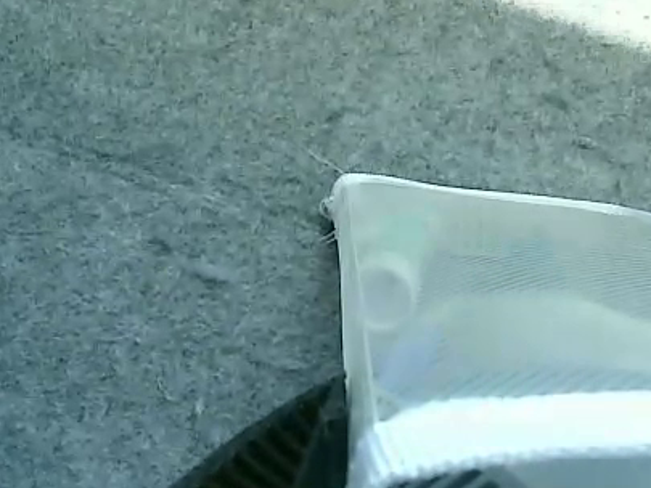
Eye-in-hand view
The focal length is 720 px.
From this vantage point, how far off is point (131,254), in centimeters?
roughly 29.1 cm
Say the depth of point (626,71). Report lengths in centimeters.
roughly 30.4 cm
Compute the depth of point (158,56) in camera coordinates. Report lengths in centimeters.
roughly 30.9 cm
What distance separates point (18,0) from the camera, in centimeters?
roughly 31.5 cm
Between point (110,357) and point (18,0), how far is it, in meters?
roughly 0.153 m
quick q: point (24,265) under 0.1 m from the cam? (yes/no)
no
